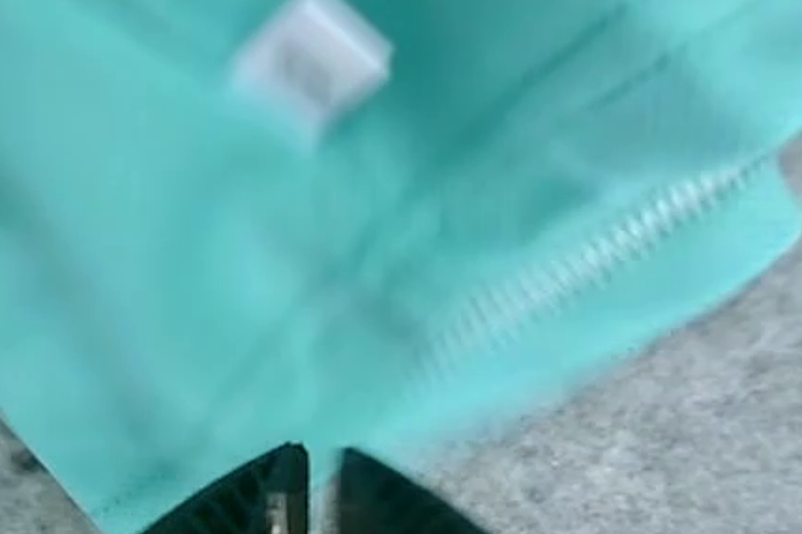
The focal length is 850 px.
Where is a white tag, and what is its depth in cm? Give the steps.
Position in the image: (328, 68)
Opposite edges: (277, 105), (359, 15)
Size in the image = √((359 - 277)² + (105 - 15)²) = 122 px
Physical size ≈ 1.9 cm
Depth = focal length · physical size / size in the image = 850 · 1.9 / 122 = 13.2 cm
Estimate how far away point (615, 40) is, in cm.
12.9
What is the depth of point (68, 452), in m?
0.148
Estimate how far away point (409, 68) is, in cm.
13.2
